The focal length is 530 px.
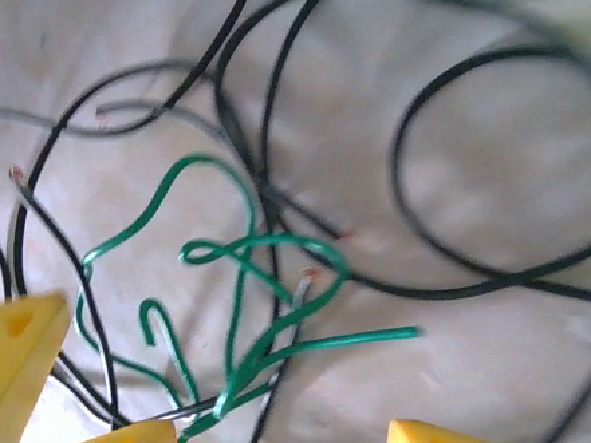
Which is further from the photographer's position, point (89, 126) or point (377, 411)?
point (89, 126)

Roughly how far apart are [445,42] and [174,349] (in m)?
0.14

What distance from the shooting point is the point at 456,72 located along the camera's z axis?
0.16 metres

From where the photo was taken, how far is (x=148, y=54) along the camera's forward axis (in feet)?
0.67

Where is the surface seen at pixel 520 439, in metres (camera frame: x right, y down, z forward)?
(0.065, 0.063, 0.150)

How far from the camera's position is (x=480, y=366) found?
0.15 metres

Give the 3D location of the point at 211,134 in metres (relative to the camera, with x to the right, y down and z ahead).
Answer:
(-0.031, -0.032, 0.193)

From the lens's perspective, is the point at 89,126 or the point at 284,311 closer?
the point at 284,311

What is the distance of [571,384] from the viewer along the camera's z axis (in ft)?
0.47

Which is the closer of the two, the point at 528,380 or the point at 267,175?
the point at 528,380

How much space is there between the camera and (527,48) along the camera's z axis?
149mm

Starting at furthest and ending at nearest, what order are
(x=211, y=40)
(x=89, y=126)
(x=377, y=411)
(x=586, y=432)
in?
1. (x=89, y=126)
2. (x=211, y=40)
3. (x=377, y=411)
4. (x=586, y=432)

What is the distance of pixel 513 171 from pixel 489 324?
4.4 cm

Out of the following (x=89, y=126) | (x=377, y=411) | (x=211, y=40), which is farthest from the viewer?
(x=89, y=126)

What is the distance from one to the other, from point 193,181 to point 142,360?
0.247ft

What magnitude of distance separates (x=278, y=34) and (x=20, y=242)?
0.489 feet

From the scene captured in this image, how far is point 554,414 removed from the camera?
0.479 feet

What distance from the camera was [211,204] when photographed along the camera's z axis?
7.60 inches

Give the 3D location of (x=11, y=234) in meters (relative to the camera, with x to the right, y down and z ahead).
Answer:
(-0.131, 0.006, 0.238)

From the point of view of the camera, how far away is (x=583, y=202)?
0.14m

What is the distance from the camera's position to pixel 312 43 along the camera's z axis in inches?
6.94

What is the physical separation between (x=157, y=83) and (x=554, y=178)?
14.2cm

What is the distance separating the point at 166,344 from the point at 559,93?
0.517ft
